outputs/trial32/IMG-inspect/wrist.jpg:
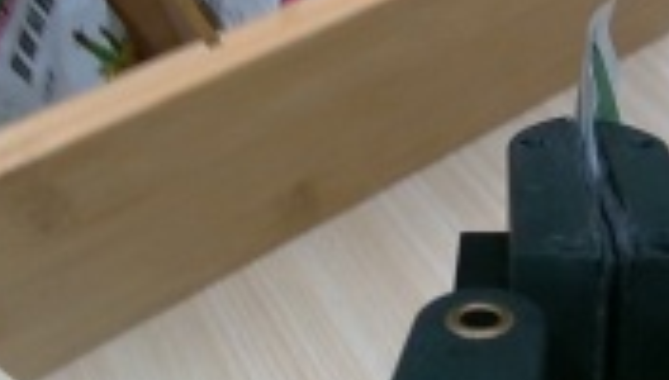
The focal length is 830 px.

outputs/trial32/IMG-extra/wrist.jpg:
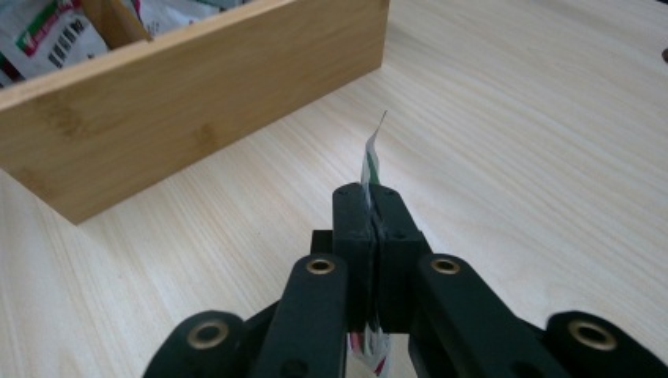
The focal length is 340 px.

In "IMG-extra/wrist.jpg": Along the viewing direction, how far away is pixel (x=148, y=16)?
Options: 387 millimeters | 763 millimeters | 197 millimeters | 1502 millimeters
197 millimeters

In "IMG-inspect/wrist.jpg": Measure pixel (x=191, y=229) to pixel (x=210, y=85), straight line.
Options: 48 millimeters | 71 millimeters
48 millimeters

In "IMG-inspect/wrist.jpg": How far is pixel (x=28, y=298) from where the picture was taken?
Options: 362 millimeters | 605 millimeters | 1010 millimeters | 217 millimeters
217 millimeters

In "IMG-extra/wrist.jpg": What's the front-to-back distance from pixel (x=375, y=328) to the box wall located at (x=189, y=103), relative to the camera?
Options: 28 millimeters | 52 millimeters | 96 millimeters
96 millimeters

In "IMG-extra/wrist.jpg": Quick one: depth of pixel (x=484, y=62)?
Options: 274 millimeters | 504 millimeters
274 millimeters

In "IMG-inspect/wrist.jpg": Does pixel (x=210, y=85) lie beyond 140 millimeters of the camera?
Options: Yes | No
Yes

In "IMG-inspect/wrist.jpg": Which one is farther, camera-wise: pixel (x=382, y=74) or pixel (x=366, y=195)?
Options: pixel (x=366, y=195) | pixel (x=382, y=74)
pixel (x=366, y=195)

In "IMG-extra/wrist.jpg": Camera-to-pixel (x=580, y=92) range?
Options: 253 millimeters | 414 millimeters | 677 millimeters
253 millimeters

